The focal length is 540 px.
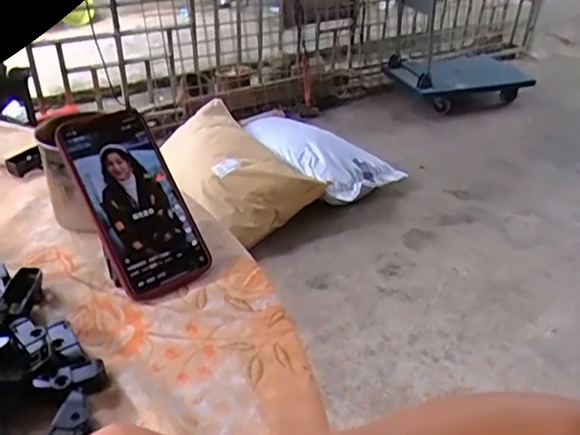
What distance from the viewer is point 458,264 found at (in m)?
1.610

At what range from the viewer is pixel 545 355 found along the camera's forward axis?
1426 millimetres

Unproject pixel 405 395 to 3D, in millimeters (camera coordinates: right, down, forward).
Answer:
(268, 414, 1260)

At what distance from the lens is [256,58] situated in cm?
194.4

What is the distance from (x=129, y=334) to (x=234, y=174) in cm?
112.4

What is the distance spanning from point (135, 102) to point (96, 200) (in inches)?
80.91

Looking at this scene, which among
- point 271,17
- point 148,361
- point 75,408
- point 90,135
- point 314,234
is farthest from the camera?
point 271,17

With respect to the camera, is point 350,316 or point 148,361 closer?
point 148,361

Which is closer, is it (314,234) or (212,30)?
(314,234)

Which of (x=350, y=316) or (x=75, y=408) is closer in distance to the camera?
(x=75, y=408)

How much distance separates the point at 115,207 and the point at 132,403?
16.1 cm

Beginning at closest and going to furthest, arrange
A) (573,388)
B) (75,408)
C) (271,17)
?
(75,408), (573,388), (271,17)

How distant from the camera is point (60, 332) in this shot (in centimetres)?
38.0

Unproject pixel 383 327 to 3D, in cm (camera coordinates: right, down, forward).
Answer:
(24.8, 28.9, 142.5)

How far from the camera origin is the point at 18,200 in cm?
54.1

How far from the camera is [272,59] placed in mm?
1930

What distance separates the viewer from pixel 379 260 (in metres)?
1.582

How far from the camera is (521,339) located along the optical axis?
1440 millimetres

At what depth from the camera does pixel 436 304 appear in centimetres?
147.5

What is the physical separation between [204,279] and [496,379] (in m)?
1.099

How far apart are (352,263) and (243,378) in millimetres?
1212

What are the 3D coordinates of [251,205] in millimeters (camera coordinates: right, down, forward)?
(-108, -33, 1530)

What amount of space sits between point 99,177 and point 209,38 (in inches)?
61.32
